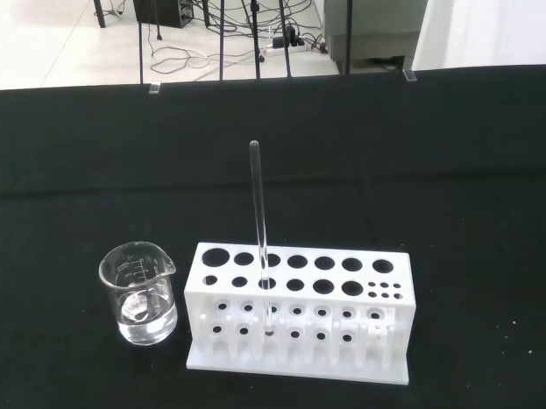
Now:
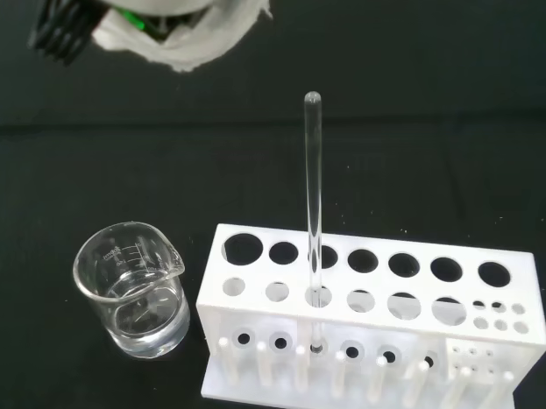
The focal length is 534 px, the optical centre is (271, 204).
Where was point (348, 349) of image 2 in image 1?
[292, 333]
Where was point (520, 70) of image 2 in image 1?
[418, 147]
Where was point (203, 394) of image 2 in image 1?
[188, 366]
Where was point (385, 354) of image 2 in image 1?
[318, 335]
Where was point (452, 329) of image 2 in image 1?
[353, 298]
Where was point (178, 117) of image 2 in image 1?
[165, 183]
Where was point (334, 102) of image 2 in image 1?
[283, 170]
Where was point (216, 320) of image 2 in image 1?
[197, 305]
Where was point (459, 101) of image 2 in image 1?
[374, 168]
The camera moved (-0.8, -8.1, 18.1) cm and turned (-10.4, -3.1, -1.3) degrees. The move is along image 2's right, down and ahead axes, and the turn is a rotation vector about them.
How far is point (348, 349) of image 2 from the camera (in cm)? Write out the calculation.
Match in image 1: (292, 333)
Lens distortion: small
With the camera's turn undone = (292, 333) rotated by (10.4, 3.1, 1.3) degrees = (318, 235)
Disparity in y = 235 − 349 = -114 px
Pixels from centre = 235 − 204 = 31 px
Depth = (focal length × move down − pixels from centre × move ahead) / disparity = (534 × (-8.1) − 31 × 18.1) / (-114) = (-4325.4 − 561.1) / (-114) = -4886.5 / (-114) = 42.9 cm
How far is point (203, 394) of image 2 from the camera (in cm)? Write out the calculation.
Match in image 1: (188, 366)
Lens distortion: small
With the camera's turn undone = (188, 366) rotated by (10.4, 3.1, 1.3) degrees = (218, 262)
Disparity in y = 262 − 394 = -132 px
Pixels from centre = 262 − 204 = 58 px
Depth = (focal length × move down − pixels from centre × move ahead) / disparity = (534 × (-8.1) − 58 × 18.1) / (-132) = (-4325.4 − 1049.8) / (-132) = -5375.2 / (-132) = 40.7 cm
